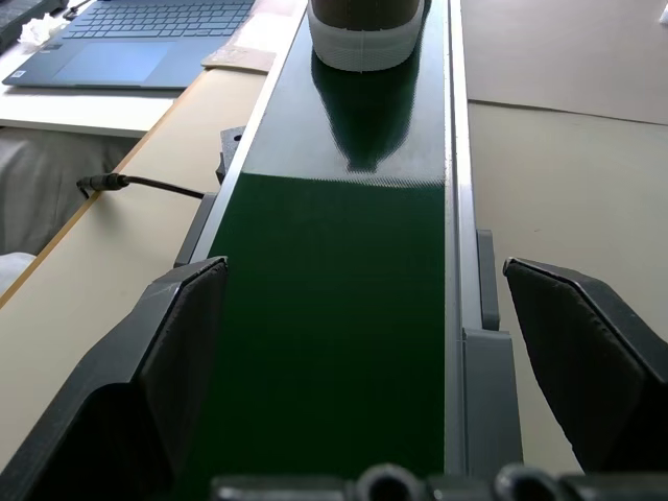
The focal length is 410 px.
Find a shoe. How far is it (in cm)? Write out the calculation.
Location: (360, 36)
Opposite edges: (311, 36), (418, 36)
Size in the image = 418 − 311 = 107 px
Actual size ≈ 5.0 cm
Depth = focal length × actual size ÷ size in the image = 410 × 5.0 ÷ 107 = 19.2 cm
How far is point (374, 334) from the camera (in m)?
0.125
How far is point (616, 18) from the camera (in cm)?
33.2
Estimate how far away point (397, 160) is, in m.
0.162
